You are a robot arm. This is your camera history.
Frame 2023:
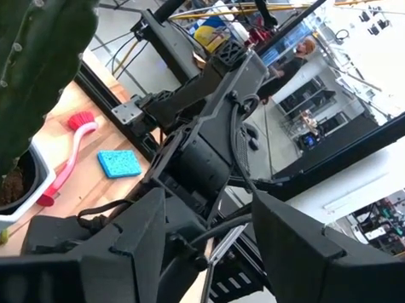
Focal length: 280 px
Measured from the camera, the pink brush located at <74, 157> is 51.6 cm away.
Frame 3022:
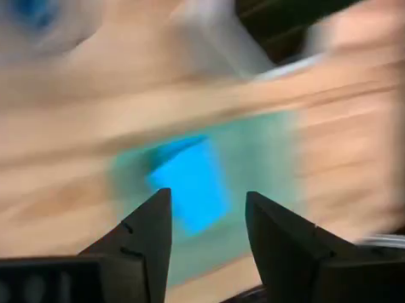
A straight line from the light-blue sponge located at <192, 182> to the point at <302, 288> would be 28.8 cm long.
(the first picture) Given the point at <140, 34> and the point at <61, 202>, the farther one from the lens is the point at <140, 34>.
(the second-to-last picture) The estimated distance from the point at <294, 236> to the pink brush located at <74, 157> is 51.8 cm.
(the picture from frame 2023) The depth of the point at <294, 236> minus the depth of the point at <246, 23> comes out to -114.7 cm.
